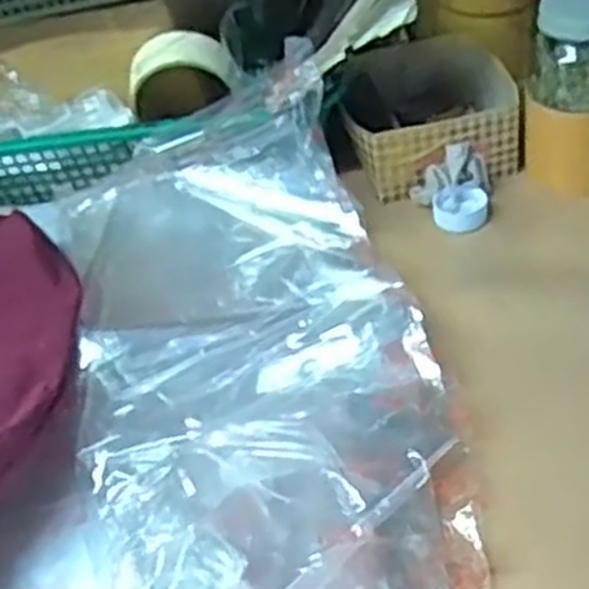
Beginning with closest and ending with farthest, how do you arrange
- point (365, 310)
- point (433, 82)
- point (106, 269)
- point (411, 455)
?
point (411, 455)
point (365, 310)
point (106, 269)
point (433, 82)

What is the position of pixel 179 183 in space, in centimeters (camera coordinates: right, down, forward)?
(-8.7, -8.5, 71.5)

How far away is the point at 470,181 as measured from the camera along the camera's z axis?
69.7cm

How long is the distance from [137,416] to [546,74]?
39.2cm

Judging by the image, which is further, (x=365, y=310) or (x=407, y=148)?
(x=407, y=148)

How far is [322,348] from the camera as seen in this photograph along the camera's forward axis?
0.56 meters

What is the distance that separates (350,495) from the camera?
0.47 m

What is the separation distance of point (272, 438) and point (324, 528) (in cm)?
6.9

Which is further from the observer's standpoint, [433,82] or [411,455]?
[433,82]

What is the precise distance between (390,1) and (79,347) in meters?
0.33

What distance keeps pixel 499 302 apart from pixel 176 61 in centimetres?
30.1

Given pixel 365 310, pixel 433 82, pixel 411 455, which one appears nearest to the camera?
pixel 411 455

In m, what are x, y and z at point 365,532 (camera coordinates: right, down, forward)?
(0.037, 0.125, 0.460)

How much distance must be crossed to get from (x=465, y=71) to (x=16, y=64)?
37.3 centimetres

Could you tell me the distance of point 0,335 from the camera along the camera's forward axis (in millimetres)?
554

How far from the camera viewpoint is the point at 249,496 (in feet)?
1.56

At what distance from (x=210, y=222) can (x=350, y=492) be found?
28.3 centimetres

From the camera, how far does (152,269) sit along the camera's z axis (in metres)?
0.68

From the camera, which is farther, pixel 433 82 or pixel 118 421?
pixel 433 82

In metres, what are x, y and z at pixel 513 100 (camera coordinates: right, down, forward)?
(0.174, -0.154, 0.709)

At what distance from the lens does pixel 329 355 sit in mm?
551

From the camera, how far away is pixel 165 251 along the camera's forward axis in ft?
2.25

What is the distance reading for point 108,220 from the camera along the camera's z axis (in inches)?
28.16
